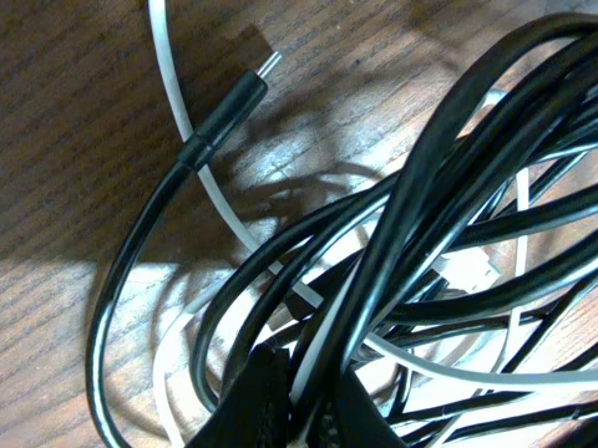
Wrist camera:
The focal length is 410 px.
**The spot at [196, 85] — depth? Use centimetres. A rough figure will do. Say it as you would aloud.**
nine centimetres

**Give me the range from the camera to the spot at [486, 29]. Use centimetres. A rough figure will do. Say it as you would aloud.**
eleven centimetres

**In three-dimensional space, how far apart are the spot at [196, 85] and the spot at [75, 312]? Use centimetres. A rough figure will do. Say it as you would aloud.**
seven centimetres

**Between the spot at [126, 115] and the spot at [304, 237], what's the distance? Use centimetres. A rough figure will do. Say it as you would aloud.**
five centimetres

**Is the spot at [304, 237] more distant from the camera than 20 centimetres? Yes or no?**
no

